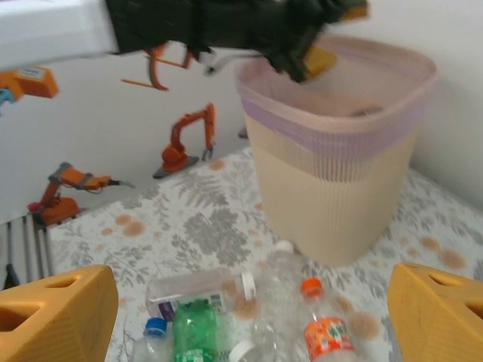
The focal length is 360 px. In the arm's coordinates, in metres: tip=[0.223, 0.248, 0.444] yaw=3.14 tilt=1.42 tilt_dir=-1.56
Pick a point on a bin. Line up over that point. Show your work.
Bin: at (333, 136)
Going straight down, the gripper lands: below the picture
Gap right in the picture: about 0.086 m
Gap up in the picture: about 0.297 m
Picture right, in the arm's axes = (cos(yaw), sin(yaw)) = (cos(3.14), sin(3.14)) = (-1.000, 0.002)
Picture up, in the arm's axes = (-sin(yaw), cos(yaw)) = (-0.002, -1.000)
Move = gap right * picture right + gap up * picture up = 0.086 * (-1.000, 0.002) + 0.297 * (-0.002, -1.000) = (-0.087, -0.297) m
Goal = tip + move = (0.223, 0.248) + (-0.087, -0.297) = (0.136, -0.049) m
Length of the move = sqrt((-0.087)^2 + (-0.297)^2) = 0.309 m
Lined up to begin with (within 0.02 m)? 0.309 >= 0.02, so no
